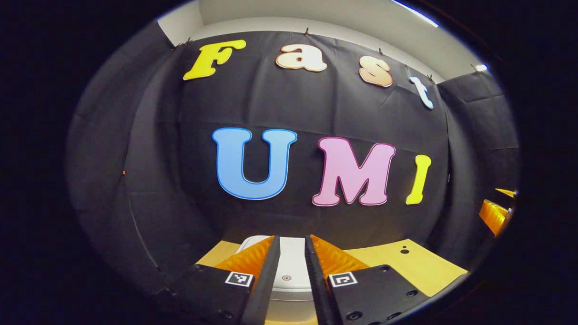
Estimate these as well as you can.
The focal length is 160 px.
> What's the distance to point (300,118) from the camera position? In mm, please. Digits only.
564
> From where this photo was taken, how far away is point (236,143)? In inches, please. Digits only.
22.4
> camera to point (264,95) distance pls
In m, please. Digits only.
0.552
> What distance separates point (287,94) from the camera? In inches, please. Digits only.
21.7
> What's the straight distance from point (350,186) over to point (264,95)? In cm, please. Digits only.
55.0
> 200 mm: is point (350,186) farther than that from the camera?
Yes
